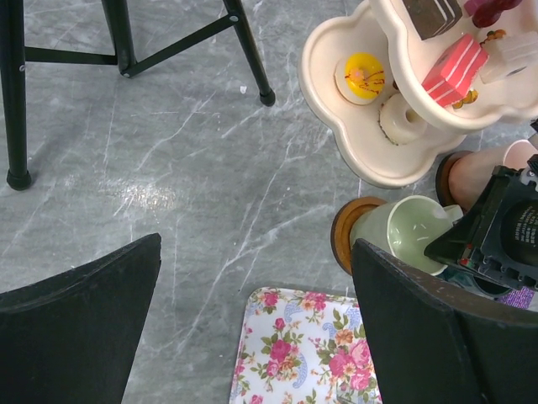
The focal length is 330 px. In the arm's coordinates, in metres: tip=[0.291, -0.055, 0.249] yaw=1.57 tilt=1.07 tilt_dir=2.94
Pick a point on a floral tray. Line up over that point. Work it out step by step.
Floral tray: pixel (303, 353)
Spot straight below the gripper: (194, 249)
Gap right in the picture ≈ 0.134 m
Gap up in the picture ≈ -0.123 m
Picture right, in the arm's axes = (cos(yaw), sin(yaw)) = (cos(1.57), sin(1.57)) = (0.001, 1.000)
Picture up, in the arm's axes = (-sin(yaw), cos(yaw)) = (-1.000, 0.001)
Move = gap right · picture right + gap up · picture up = 0.134 · (0.001, 1.000) + (-0.123) · (-1.000, 0.001) = (0.123, 0.134) m
Goal = tip + move = (0.291, -0.055) + (0.123, 0.134) = (0.414, 0.079) m
Length of the move = √(0.123² + 0.134²) = 0.182 m
Lined up already (within 0.02 m)? 0.182 ≥ 0.02, so no
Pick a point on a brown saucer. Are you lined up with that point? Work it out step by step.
Brown saucer: pixel (354, 209)
Spot straight below the gripper: (194, 249)
Gap right in the picture ≈ 0.200 m
Gap up in the picture ≈ 0.052 m
Picture right, in the arm's axes = (cos(yaw), sin(yaw)) = (cos(1.57), sin(1.57)) = (0.001, 1.000)
Picture up, in the arm's axes = (-sin(yaw), cos(yaw)) = (-1.000, 0.001)
Move = gap right · picture right + gap up · picture up = 0.200 · (0.001, 1.000) + 0.052 · (-1.000, 0.001) = (-0.052, 0.200) m
Goal = tip + move = (0.291, -0.055) + (-0.052, 0.200) = (0.239, 0.145) m
Length of the move = √((-0.052)² + 0.200²) = 0.207 m
Lined up (within 0.02 m)? 0.207 ≥ 0.02, so no
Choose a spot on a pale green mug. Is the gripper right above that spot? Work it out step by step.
Pale green mug: pixel (402, 226)
Spot straight below the gripper: (194, 249)
Gap right in the picture ≈ 0.235 m
Gap up in the picture ≈ 0.028 m
Picture right, in the arm's axes = (cos(yaw), sin(yaw)) = (cos(1.57), sin(1.57)) = (0.001, 1.000)
Picture up, in the arm's axes = (-sin(yaw), cos(yaw)) = (-1.000, 0.001)
Move = gap right · picture right + gap up · picture up = 0.235 · (0.001, 1.000) + 0.028 · (-1.000, 0.001) = (-0.028, 0.235) m
Goal = tip + move = (0.291, -0.055) + (-0.028, 0.235) = (0.263, 0.180) m
Length of the move = √((-0.028)² + 0.235²) = 0.237 m
Lined up (within 0.02 m)? 0.237 ≥ 0.02, so no
